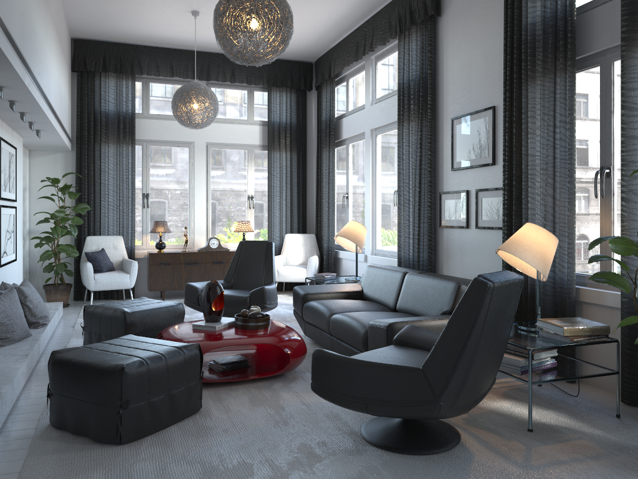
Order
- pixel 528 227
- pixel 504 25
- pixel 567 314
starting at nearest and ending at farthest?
pixel 528 227 < pixel 567 314 < pixel 504 25

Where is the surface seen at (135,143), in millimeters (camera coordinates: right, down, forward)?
(-2384, -963, 7174)

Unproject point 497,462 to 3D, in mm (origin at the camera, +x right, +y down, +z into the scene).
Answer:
(765, 1049, 2366)

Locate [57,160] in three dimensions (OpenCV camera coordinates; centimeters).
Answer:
(-330, -71, 696)

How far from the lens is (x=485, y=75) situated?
14.6ft

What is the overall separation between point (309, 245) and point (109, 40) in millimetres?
3723

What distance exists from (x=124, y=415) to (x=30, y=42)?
2568mm

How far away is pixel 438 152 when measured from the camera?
511cm

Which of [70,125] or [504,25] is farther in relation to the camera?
[70,125]

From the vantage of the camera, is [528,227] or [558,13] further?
[558,13]

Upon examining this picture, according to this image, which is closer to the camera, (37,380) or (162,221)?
(37,380)

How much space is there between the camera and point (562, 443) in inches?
101

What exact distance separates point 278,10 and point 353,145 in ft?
11.7

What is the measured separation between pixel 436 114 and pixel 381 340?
8.53 feet

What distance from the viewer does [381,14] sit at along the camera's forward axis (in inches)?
232

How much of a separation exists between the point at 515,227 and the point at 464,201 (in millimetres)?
798

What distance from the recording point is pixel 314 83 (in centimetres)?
815

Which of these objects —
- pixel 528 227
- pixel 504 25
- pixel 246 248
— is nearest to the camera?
pixel 528 227

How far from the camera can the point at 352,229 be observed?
549 centimetres

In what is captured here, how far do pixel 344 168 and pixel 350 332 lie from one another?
3.93 metres

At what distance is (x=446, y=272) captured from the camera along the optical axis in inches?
197

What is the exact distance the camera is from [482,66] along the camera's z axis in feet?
14.8

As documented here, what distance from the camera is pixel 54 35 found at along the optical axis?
5.08m
